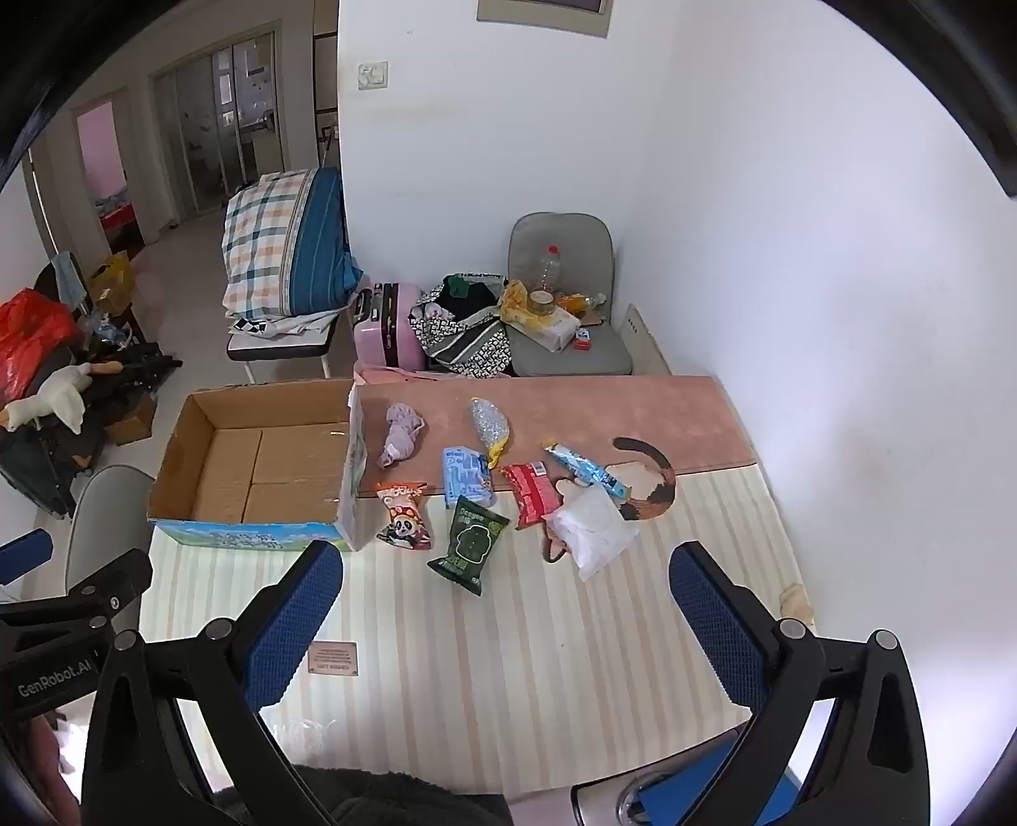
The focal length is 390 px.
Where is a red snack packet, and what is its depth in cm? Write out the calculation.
Pixel: (534, 492)
Endpoints: (523, 464), (540, 521)
Size in pixels = sqrt((540 - 523)^2 + (521 - 464)^2) = 59 px
Physical size ≈ 9.6 cm
Distance from the camera = focal length * physical size / size in pixels = 390 * 9.6 / 59 = 63.5 cm
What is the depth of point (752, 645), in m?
0.061
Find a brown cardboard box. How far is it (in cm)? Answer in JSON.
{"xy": [262, 466], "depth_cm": 59.2}
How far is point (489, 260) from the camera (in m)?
1.348
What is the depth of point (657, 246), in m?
1.064
